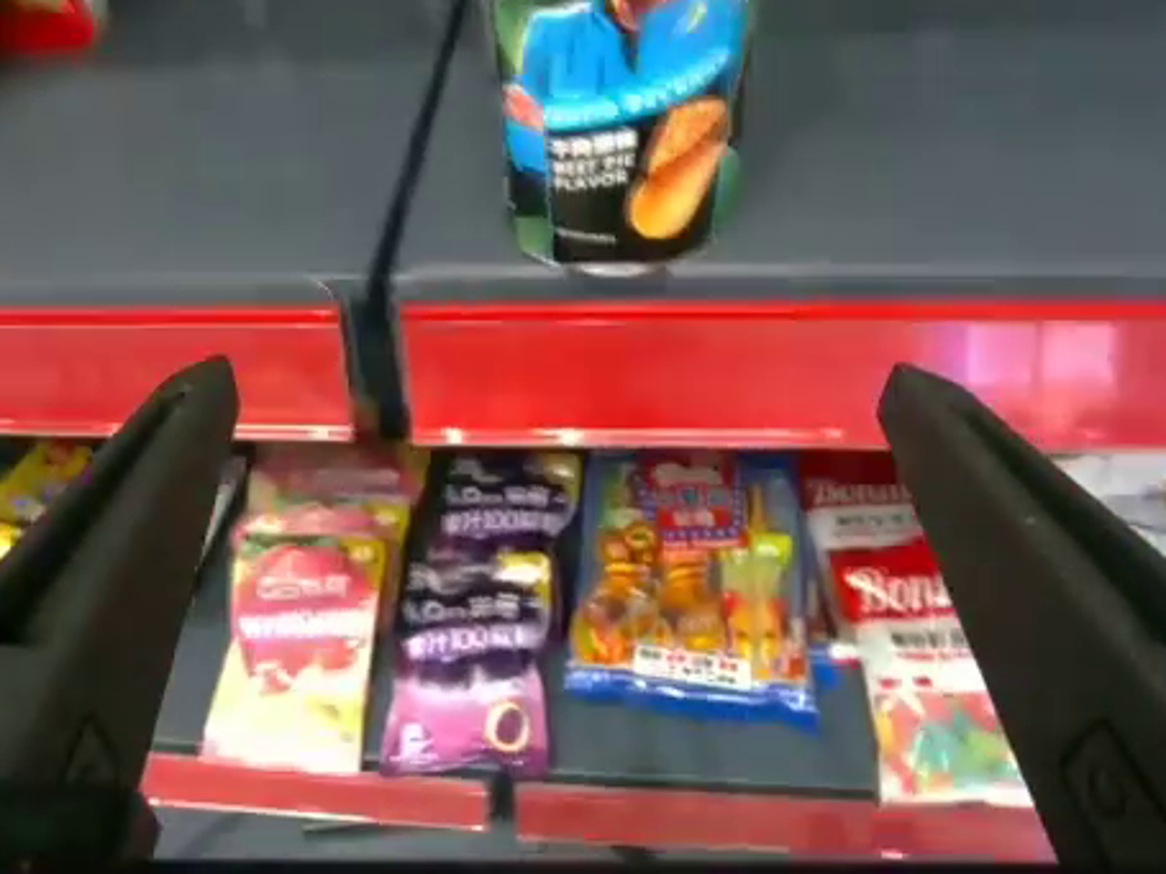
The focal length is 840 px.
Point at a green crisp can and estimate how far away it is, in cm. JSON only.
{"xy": [618, 24], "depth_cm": 17.2}
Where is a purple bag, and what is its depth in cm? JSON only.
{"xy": [477, 603], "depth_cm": 59.0}
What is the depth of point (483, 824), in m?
0.537
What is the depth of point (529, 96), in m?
0.193
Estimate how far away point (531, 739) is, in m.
0.530
